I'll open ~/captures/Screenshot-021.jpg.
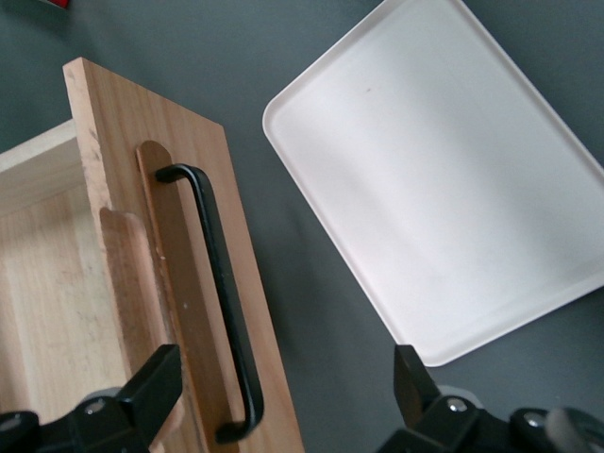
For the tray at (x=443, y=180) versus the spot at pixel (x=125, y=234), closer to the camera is the spot at pixel (x=125, y=234).
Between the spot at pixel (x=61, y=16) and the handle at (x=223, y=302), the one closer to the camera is the handle at (x=223, y=302).
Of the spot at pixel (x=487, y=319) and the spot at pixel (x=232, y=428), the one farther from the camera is the spot at pixel (x=487, y=319).
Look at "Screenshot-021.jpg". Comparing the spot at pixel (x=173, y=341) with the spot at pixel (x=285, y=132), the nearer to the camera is the spot at pixel (x=173, y=341).
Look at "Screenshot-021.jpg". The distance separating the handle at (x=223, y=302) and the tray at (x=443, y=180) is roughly 30.3 cm.
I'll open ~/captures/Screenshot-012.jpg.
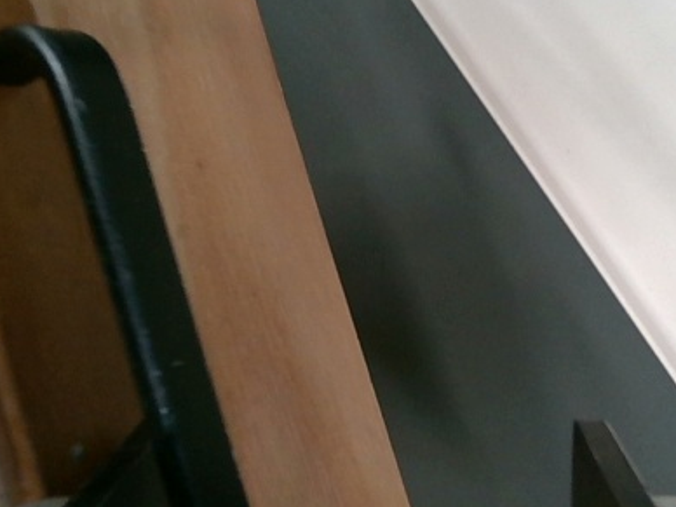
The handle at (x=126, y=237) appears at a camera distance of 12.6 cm.
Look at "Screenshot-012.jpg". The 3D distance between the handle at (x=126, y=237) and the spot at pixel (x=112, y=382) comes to 4.0 cm.
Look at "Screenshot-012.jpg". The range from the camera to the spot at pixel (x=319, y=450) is 20.1 cm.
